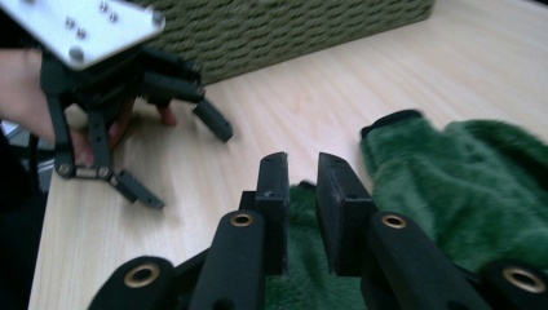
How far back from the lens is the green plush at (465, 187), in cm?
Approximately 15.8cm.
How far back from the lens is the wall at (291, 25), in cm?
Approximately 31.1cm.
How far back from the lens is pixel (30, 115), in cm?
Approximately 20.3cm.
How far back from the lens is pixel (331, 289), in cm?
Approximately 16.4cm.
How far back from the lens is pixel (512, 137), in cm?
Approximately 19.5cm.
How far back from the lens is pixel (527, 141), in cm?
Approximately 18.6cm.
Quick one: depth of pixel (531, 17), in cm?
Somewhere near 34.7cm.
